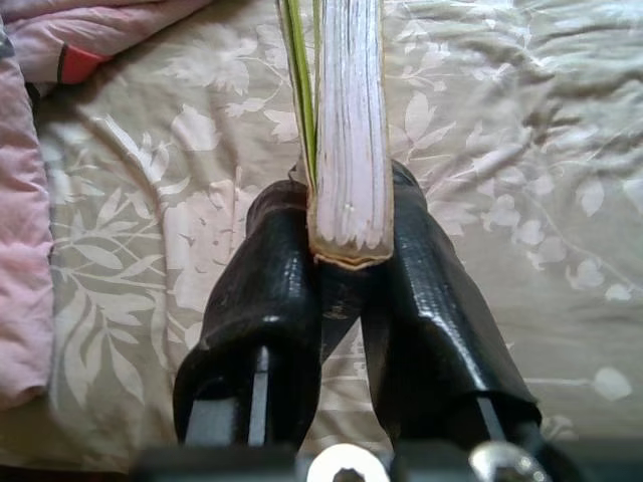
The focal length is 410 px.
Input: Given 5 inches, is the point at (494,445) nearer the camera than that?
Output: Yes
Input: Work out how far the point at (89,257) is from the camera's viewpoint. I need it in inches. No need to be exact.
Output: About 14 inches
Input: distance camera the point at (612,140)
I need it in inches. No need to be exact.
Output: About 14 inches
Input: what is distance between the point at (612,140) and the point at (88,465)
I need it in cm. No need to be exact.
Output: About 52 centimeters
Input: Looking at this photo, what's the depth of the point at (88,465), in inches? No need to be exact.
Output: About 13 inches
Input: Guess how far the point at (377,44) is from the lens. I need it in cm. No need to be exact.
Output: About 7 centimeters
